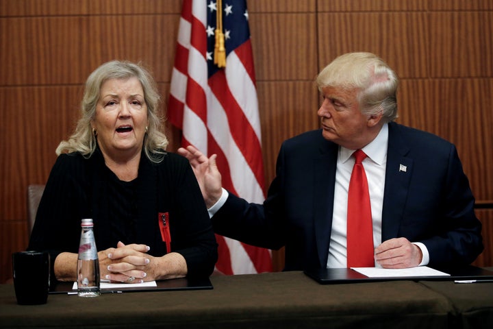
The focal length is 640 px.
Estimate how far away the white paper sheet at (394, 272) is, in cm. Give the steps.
Opposite edges: (351, 267), (450, 275)
Physical span ≈ 33.2 cm
Apparent span = √((450 − 351)² + (275 − 267)²) = 99 px
Depth = focal length × physical span ÷ apparent span = 640 × 33.2 ÷ 99 = 214.6 cm
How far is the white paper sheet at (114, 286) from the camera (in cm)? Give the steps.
Opposite edges: (72, 286), (156, 284)
Physical span ≈ 26.5 cm
Apparent span = √((156 − 72)² + (286 − 284)²) = 84 px
Depth = focal length × physical span ÷ apparent span = 640 × 26.5 ÷ 84 = 201.9 cm
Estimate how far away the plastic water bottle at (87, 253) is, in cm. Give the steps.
Opposite edges: (88, 219), (88, 297)
Physical span ≈ 22.6 cm
Apparent span = 297 − 219 = 78 px
Depth = focal length × physical span ÷ apparent span = 640 × 22.6 ÷ 78 = 185.4 cm
